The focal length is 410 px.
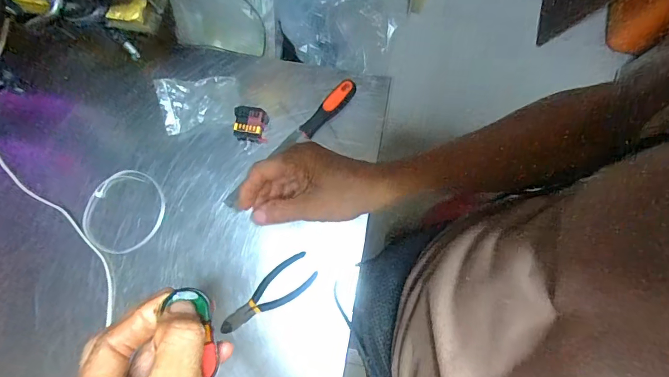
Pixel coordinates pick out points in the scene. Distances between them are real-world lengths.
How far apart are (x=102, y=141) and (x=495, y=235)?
0.572m

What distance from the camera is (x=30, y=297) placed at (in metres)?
0.650

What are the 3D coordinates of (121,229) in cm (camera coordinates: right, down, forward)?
(-30.7, 5.9, 58.8)

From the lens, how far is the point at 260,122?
0.582 meters

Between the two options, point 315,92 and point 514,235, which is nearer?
point 514,235

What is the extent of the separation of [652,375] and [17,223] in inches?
31.23

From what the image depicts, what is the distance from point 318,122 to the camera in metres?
0.595

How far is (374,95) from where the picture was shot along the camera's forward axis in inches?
24.51

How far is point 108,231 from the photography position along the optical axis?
0.585 meters

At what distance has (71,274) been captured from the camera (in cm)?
68.2

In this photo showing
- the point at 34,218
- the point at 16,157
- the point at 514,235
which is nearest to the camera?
the point at 514,235

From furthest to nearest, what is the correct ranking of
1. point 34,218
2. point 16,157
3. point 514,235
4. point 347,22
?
point 347,22 > point 34,218 > point 16,157 > point 514,235

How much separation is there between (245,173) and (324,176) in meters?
0.262

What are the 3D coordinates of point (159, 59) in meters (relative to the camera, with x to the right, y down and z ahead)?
(-0.248, -0.183, 0.578)

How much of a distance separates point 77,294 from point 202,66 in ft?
1.423

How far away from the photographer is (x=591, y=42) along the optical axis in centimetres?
138.2

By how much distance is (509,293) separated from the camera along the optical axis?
0.298 meters

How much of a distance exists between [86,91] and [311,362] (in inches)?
19.89

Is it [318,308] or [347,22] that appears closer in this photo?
[318,308]

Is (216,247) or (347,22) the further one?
(347,22)

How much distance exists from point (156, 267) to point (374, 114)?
1.278ft

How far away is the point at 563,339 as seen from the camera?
0.247 metres

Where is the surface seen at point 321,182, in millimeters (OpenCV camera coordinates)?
(-12, -5, 366)
